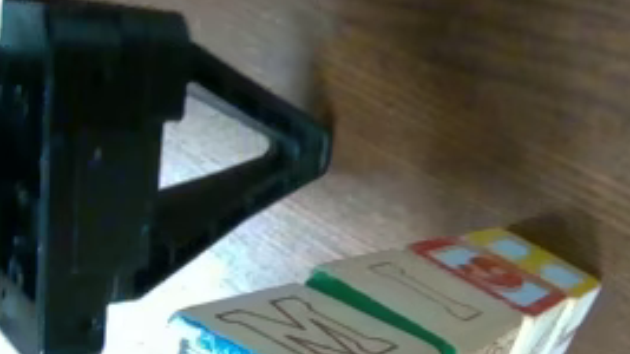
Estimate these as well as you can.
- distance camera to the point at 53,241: 134mm
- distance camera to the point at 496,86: 204mm
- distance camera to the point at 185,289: 262mm
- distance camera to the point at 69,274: 137mm
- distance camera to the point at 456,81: 210mm
